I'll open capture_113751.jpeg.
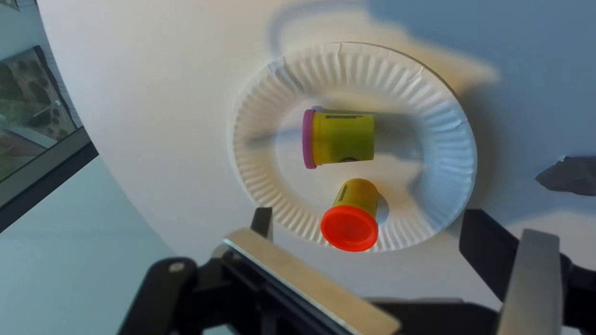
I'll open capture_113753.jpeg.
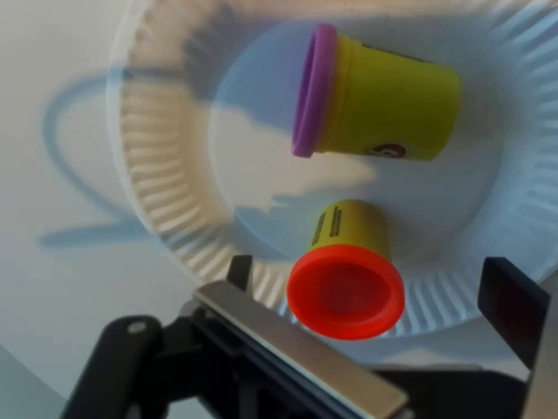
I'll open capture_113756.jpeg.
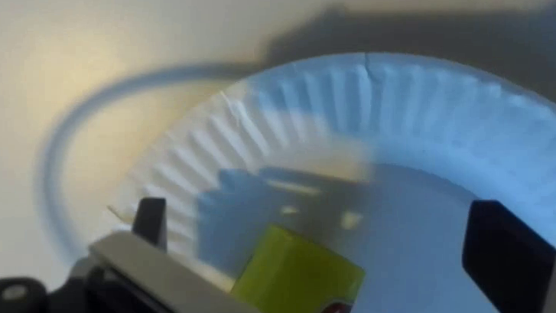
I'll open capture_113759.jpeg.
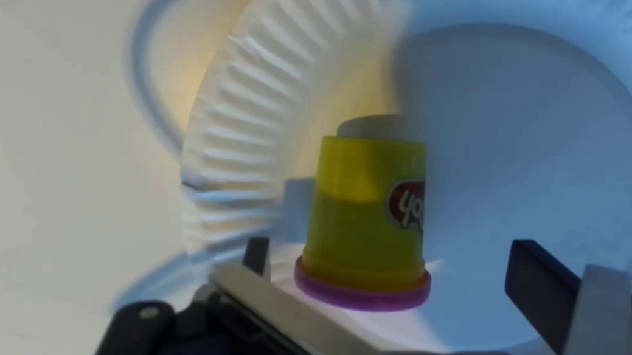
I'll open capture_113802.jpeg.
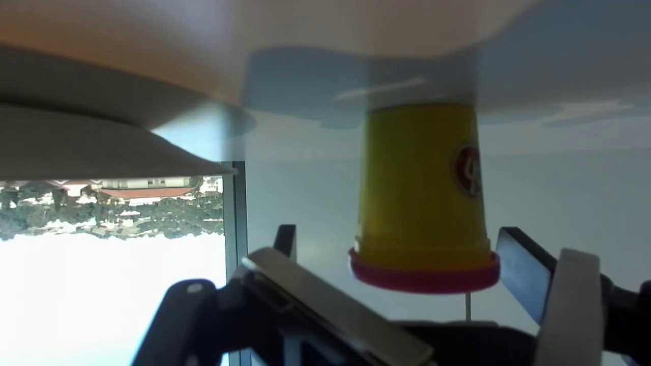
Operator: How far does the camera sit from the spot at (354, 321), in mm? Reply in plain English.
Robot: The photo places the spot at (354, 321) at a depth of 84 millimeters.
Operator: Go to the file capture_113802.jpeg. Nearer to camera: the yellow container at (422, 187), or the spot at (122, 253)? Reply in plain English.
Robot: Of the yellow container at (422, 187) and the spot at (122, 253), the one in front from the camera's view is the yellow container at (422, 187).
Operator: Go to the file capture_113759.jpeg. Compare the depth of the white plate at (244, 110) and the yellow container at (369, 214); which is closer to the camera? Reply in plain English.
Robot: From the camera's viewpoint, the closer of the white plate at (244, 110) and the yellow container at (369, 214) is the yellow container.
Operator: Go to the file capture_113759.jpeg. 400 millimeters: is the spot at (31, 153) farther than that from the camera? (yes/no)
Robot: No.
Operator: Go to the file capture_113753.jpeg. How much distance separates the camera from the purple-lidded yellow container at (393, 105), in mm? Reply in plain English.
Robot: From the look of it, the purple-lidded yellow container at (393, 105) is 145 millimeters from the camera.
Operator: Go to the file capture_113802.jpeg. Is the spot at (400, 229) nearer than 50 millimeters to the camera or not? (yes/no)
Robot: No.
